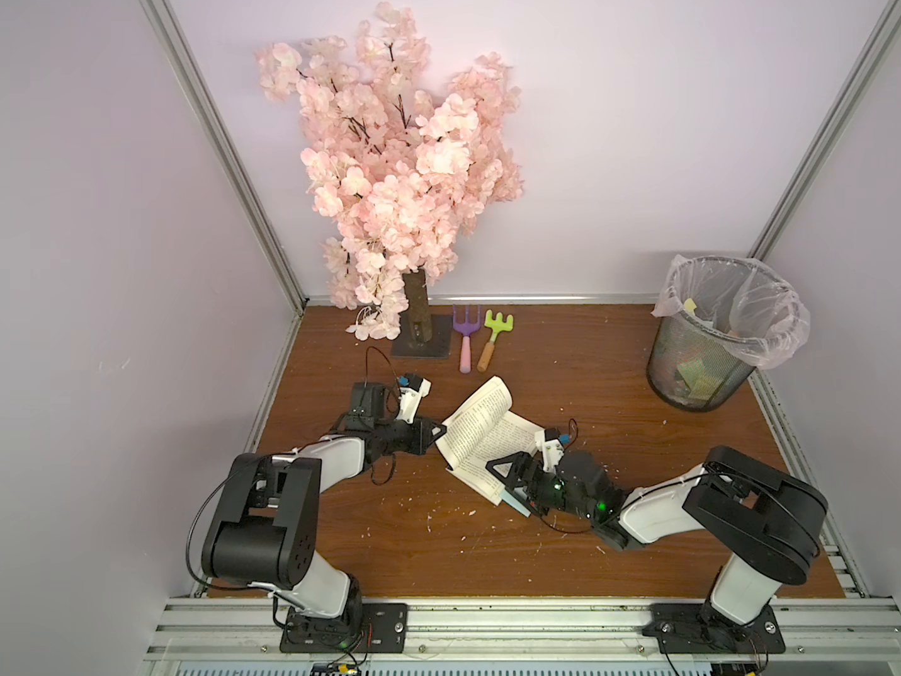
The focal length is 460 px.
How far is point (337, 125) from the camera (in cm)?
78.1
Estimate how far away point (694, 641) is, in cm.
73.3
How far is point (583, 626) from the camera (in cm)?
76.2
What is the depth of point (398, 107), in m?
0.81
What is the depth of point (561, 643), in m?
0.74
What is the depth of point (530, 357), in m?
1.12
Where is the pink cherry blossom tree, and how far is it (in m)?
(396, 172), 0.688 m
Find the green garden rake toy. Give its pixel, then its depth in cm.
(496, 324), 117.6 cm
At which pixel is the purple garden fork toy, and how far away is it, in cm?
(466, 329), 116.9 cm
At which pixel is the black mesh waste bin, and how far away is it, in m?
(692, 366), 0.940 m
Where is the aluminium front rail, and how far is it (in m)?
(505, 630), 0.763 m
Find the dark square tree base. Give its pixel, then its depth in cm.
(438, 345), 114.6 cm
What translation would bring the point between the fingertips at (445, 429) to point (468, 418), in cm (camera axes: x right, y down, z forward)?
4.7, -2.3, 0.2
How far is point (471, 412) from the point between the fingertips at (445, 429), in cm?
6.4
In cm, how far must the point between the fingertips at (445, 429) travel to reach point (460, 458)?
6.7
